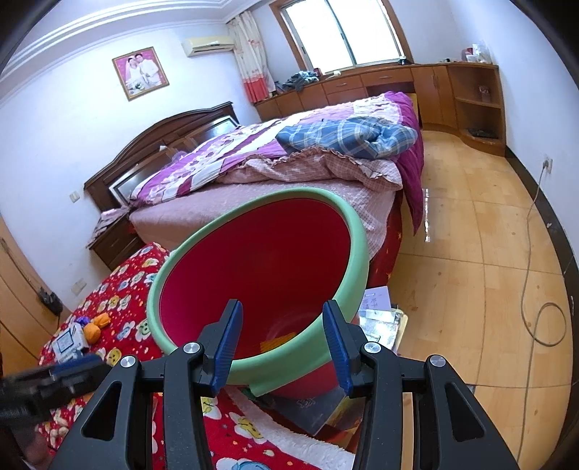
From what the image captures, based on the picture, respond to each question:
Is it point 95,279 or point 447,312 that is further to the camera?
point 95,279

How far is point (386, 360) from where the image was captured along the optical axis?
67 mm

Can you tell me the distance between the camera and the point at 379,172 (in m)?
0.449

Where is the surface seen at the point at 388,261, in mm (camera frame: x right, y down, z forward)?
(298, 41, 598)

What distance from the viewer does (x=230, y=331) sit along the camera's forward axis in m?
0.092

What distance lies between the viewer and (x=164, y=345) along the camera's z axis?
16.1cm

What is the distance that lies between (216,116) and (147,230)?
1885 mm

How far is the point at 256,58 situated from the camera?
2394mm

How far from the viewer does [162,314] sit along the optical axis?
0.207 meters

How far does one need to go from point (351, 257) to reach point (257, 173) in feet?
2.135

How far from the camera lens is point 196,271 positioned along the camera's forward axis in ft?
0.973

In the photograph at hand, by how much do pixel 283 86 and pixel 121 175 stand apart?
7.630 ft

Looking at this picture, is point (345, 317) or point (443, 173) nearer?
point (345, 317)

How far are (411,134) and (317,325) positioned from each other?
2.075 ft

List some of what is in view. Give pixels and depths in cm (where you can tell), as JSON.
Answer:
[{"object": "cable", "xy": [523, 293]}, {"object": "box", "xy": [380, 315], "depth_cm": 37.6}]

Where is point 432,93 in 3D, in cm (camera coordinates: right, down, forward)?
(150.7, -156.6, 149.2)

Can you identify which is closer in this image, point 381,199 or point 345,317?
point 345,317

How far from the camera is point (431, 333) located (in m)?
0.566
